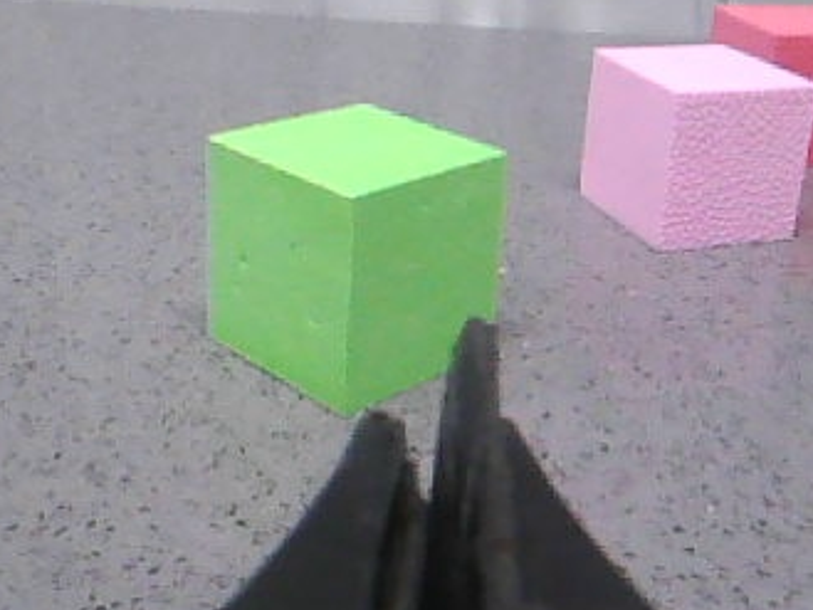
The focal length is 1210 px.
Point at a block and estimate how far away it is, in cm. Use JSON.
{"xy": [357, 218], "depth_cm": 30.0}
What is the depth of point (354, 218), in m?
0.30
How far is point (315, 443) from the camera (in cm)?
30.6
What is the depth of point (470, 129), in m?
0.57
